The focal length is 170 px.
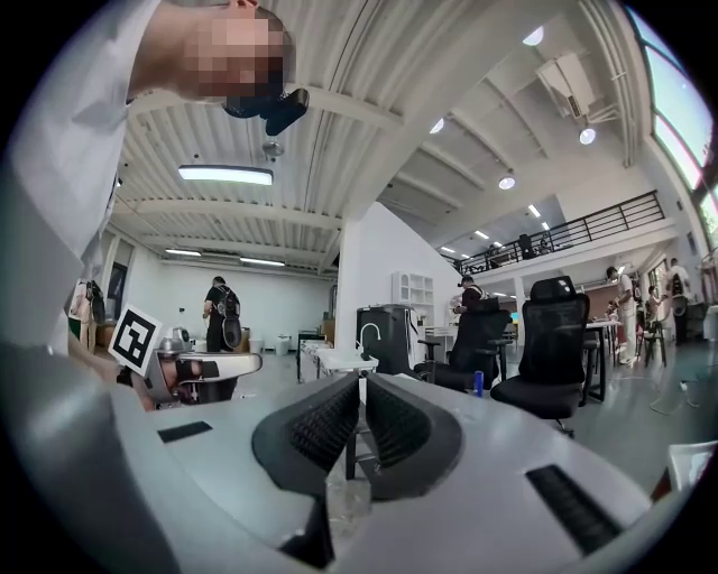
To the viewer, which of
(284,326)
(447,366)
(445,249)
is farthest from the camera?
(445,249)

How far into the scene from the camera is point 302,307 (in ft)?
17.16

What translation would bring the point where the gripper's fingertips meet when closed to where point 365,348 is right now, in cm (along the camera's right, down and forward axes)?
(2.5, 66.7, 191.0)

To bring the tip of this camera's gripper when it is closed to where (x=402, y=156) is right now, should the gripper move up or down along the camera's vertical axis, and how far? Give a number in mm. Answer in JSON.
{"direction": "up", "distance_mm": 1325}

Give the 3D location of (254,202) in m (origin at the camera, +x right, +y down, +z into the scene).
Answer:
(-1.814, -1.447, 2.338)

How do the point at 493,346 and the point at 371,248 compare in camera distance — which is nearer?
the point at 493,346

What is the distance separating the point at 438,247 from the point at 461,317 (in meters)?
7.26

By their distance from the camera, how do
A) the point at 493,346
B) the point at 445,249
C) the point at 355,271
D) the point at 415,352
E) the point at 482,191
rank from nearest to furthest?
1. the point at 493,346
2. the point at 415,352
3. the point at 355,271
4. the point at 482,191
5. the point at 445,249

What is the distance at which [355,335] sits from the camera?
7.448ft

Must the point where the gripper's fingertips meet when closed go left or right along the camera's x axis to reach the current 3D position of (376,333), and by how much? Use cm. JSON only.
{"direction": "right", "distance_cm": 15.7}

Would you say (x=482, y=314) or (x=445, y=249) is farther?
(x=445, y=249)

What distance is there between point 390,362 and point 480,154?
7139mm

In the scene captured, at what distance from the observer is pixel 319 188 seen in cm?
215.2

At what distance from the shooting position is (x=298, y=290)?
5.25 metres

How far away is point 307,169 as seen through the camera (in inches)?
70.58

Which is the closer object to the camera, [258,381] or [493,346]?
[493,346]

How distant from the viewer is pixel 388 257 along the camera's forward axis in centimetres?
371.7

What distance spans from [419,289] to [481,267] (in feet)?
15.37

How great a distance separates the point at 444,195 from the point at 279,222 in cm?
690.8

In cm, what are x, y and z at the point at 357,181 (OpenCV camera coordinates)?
(-8.4, -143.2, 200.8)

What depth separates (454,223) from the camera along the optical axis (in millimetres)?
7093

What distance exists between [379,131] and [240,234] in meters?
3.67

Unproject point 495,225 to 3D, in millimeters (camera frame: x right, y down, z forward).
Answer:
(5804, -2817, 6119)

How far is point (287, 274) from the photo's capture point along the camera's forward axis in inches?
199.27

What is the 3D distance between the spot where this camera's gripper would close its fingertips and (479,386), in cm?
72.4

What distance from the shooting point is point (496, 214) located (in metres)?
5.28

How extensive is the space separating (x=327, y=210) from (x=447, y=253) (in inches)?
296.75
